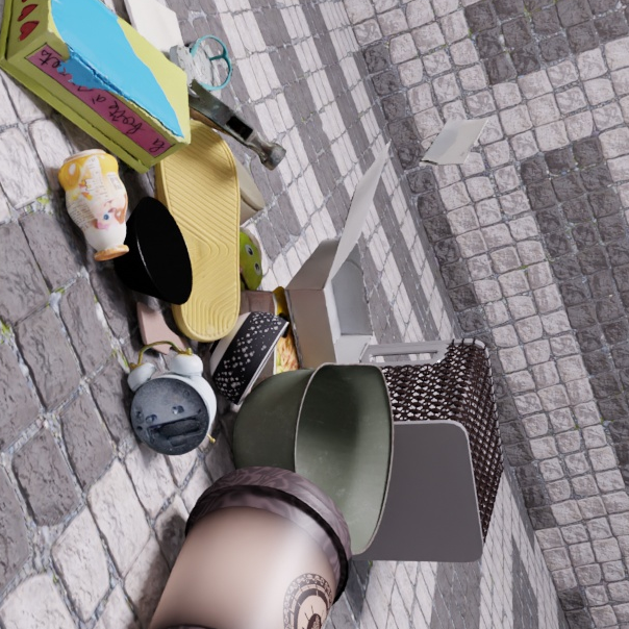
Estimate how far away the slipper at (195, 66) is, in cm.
142.5
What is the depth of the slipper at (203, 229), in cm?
114.5
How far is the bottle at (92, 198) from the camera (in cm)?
97.3
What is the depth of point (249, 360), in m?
1.14
